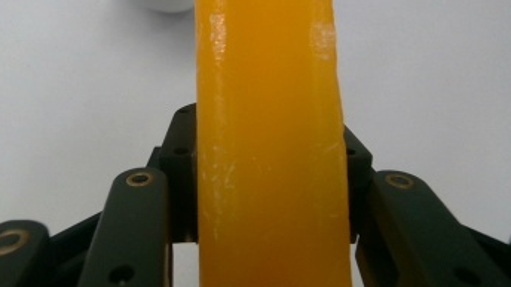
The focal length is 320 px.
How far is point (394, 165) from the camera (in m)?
0.218
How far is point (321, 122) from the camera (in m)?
0.076
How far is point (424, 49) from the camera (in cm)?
23.5
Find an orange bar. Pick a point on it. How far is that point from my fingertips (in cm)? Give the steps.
Where the fingertips would meet: pixel (244, 124), depth ≈ 10.8 cm
Orange bar: pixel (272, 213), depth ≈ 7.1 cm
Ahead = object depth - fingertip depth = 7.1 - 10.8 = -3.7 cm
Right of the fingertips ≈ 0.5 cm
Down from the fingertips ≈ 2.1 cm
Distance = sqrt(ahead^2 + right^2 + down^2) = sqrt((-3.7)^2 + 0.5^2 + 2.1^2) = 4.3 cm
